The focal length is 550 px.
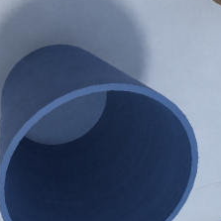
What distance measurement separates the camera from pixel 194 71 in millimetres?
327

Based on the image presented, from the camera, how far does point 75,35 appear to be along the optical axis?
294mm

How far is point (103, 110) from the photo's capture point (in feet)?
1.033

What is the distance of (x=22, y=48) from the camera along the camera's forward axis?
0.944ft

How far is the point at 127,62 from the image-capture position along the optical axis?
311 mm

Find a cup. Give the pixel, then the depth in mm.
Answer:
(88,156), 304 mm

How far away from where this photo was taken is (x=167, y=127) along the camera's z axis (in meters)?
0.255

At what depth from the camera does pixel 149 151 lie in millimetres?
275
